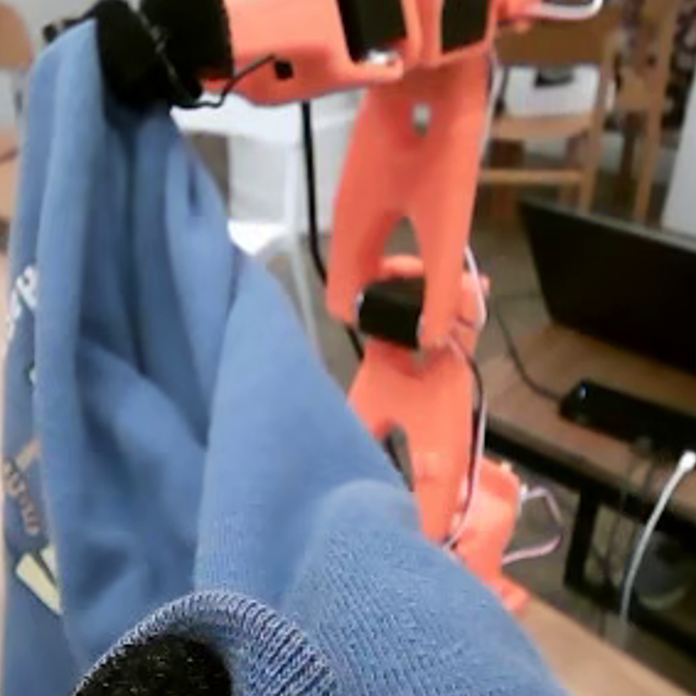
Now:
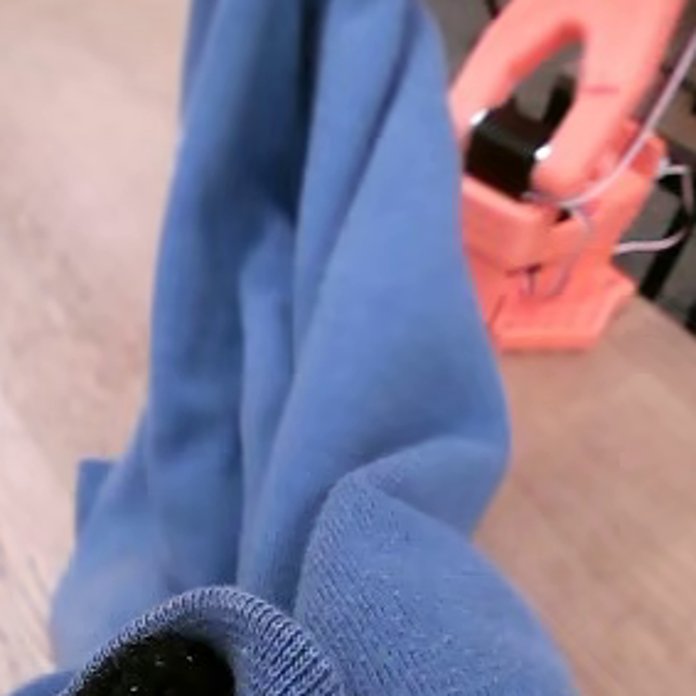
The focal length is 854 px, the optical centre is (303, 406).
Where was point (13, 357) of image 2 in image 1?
out of view
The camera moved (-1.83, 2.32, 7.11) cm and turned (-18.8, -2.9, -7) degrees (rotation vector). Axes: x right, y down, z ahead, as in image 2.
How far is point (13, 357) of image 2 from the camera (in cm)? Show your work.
Match in image 1: out of view, so can't triangulate
Depth by eye: about 41.9 cm
